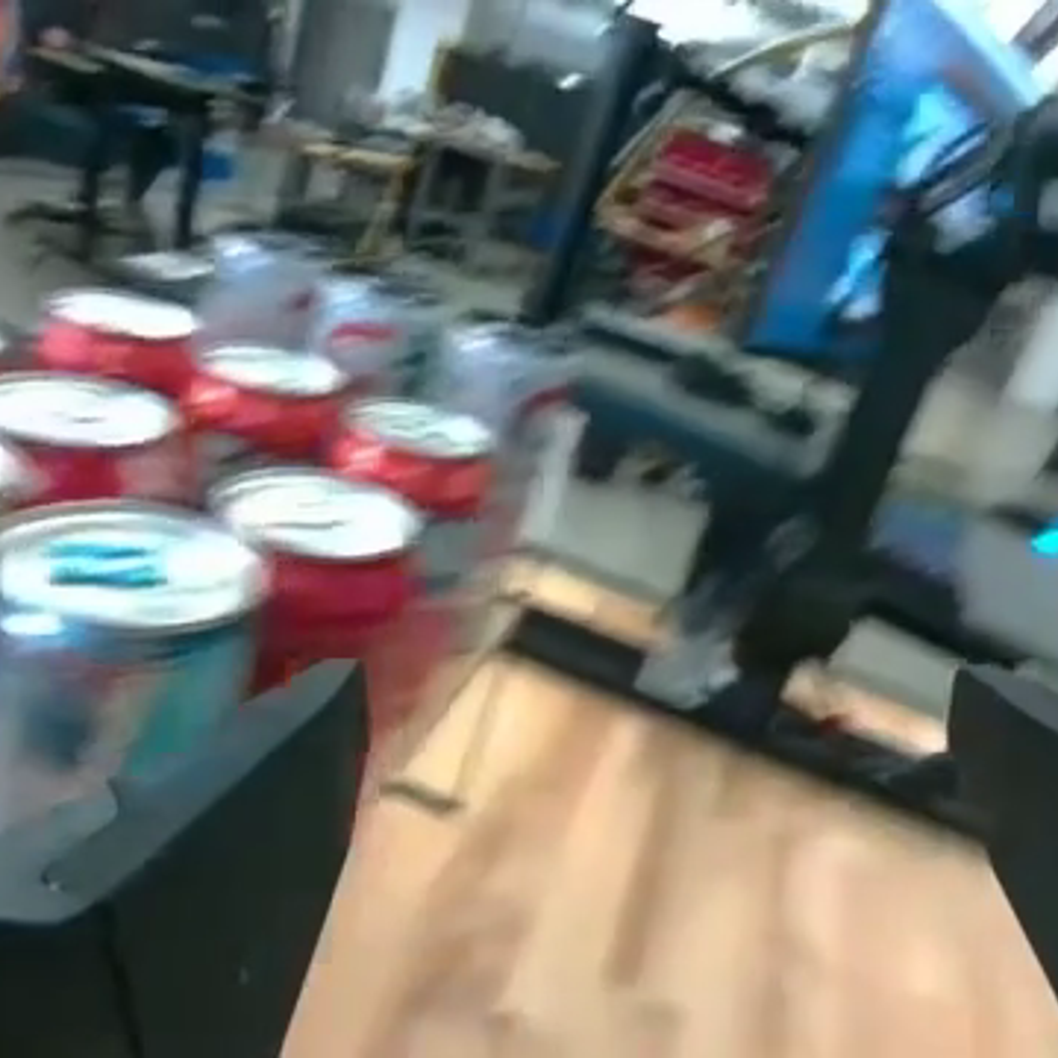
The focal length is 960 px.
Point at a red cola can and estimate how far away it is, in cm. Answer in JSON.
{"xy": [263, 407], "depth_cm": 35.7}
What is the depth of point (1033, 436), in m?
3.960
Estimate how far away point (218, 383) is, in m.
0.355
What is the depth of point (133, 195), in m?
4.296
